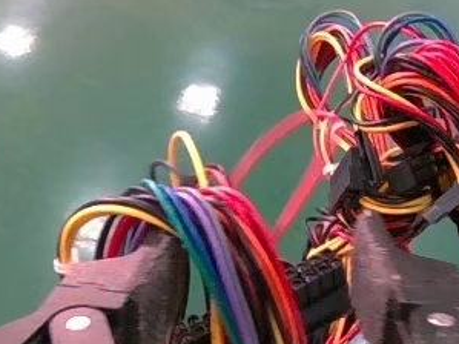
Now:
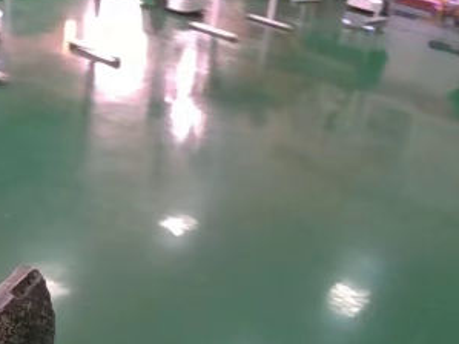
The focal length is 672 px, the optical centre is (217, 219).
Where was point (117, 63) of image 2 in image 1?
out of view
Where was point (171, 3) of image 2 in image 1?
out of view
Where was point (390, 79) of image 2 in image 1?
out of view
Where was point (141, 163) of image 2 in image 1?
out of view
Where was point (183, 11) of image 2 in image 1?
out of view
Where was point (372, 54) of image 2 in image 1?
out of view
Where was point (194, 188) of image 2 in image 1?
out of view
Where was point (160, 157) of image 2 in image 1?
out of view
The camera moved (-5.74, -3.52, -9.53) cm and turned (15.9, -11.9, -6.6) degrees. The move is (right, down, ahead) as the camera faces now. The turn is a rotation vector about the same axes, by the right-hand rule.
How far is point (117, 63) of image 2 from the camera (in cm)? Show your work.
In image 1: out of view, so can't triangulate
Estimated depth ≈ 362.7 cm
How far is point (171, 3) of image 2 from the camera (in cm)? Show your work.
In image 1: out of view, so can't triangulate
Estimated depth ≈ 470.9 cm
